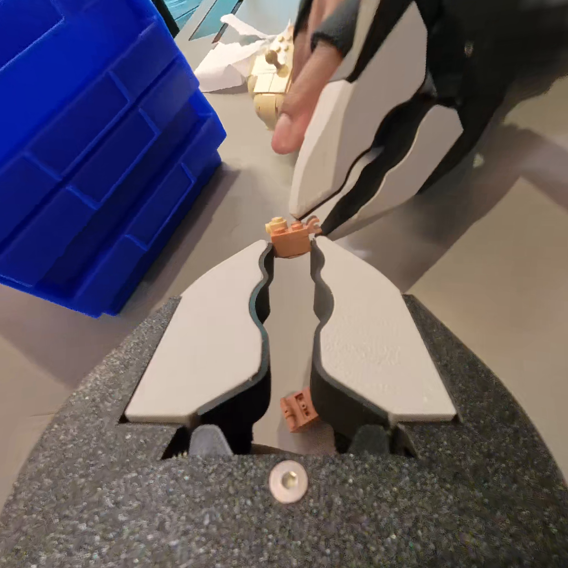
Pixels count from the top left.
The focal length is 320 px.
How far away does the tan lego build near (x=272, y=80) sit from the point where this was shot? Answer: 24.6 centimetres
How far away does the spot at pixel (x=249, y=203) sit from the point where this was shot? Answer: 28.5 centimetres
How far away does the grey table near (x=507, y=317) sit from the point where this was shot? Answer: 16.9 centimetres
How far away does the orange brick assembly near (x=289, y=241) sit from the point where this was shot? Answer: 13.2 centimetres
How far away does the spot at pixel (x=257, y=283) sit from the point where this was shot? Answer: 10.0 centimetres
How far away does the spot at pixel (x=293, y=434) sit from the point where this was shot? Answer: 18.0 centimetres
